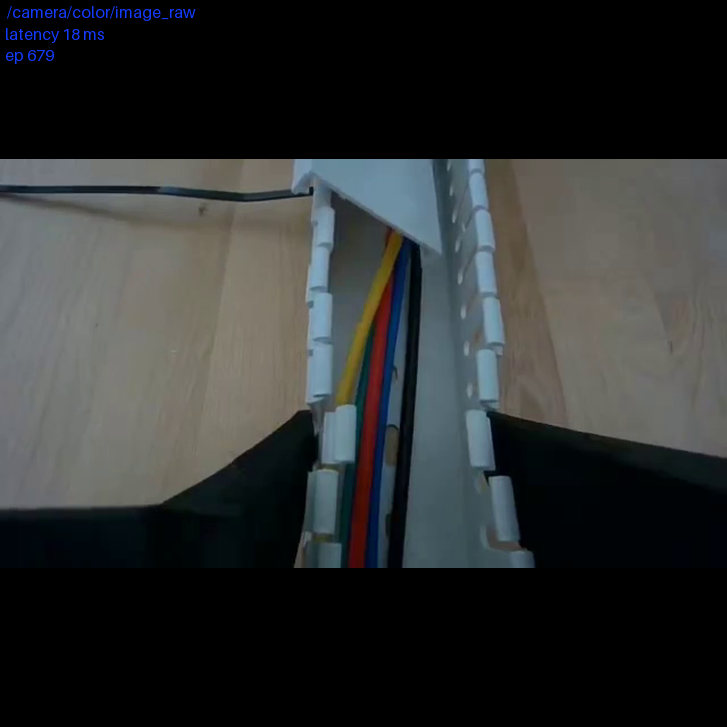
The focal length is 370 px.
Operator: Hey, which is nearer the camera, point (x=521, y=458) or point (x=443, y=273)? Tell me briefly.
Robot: Going with point (x=521, y=458).
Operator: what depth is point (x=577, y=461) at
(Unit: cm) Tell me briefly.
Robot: 6.6cm or so.
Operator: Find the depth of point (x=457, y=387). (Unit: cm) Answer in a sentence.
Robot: The camera is 12.4cm from point (x=457, y=387).
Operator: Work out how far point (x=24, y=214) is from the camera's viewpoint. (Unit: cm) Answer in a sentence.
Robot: Point (x=24, y=214) sits about 16.4cm away.
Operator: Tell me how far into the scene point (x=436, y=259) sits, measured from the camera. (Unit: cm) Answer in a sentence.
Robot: It's roughly 14.2cm from the lens.
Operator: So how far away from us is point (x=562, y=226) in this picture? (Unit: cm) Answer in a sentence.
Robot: It's 14.9cm away.
